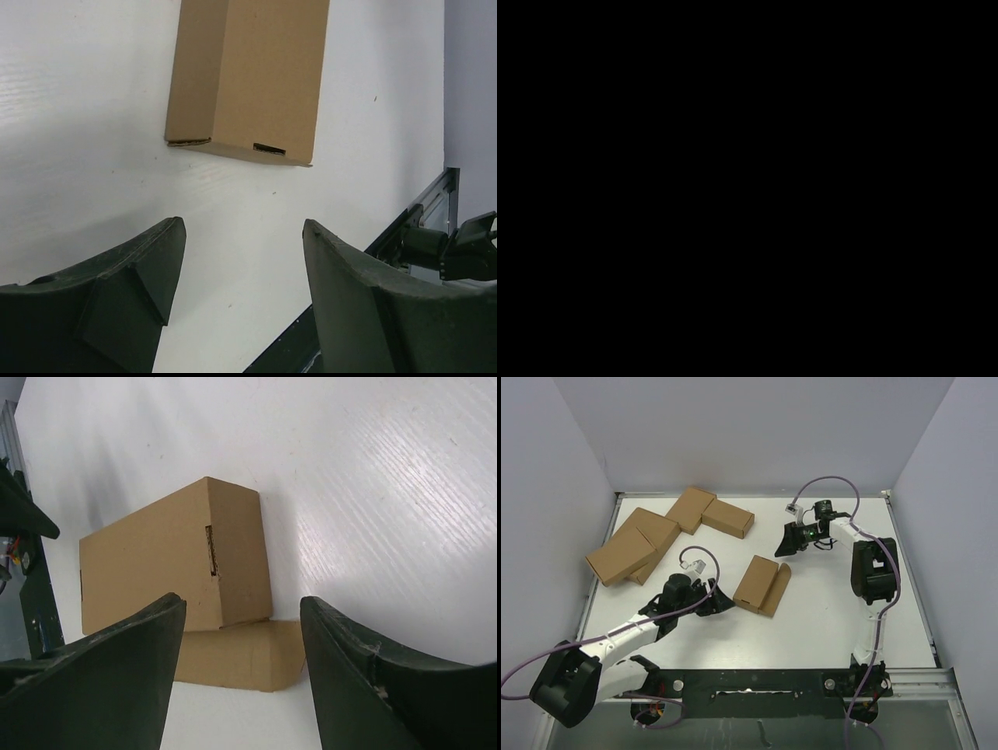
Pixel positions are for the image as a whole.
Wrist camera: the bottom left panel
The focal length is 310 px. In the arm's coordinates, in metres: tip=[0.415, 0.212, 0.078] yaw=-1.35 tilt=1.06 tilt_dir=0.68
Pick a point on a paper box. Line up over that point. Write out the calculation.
Paper box: pixel (167, 563)
Where the gripper would land: (303, 593)
Error right in the picture ≈ -0.076 m
Error up in the picture ≈ 0.018 m
Picture right, in the arm's axes = (cos(yaw), sin(yaw)) = (cos(-1.35), sin(-1.35)) = (0.219, -0.976)
Picture up, in the arm's axes = (-sin(yaw), cos(yaw)) = (0.976, 0.219)
Move = error right · picture right + error up · picture up = -0.076 · (0.219, -0.976) + 0.018 · (0.976, 0.219) = (0.001, 0.078) m
New position = tip + move = (0.415, 0.212) + (0.001, 0.078) = (0.416, 0.290) m
Length of the move = √(0.001² + 0.078²) = 0.078 m
Lined up before the move (within 0.02 m)? 0.078 ≥ 0.02, so no
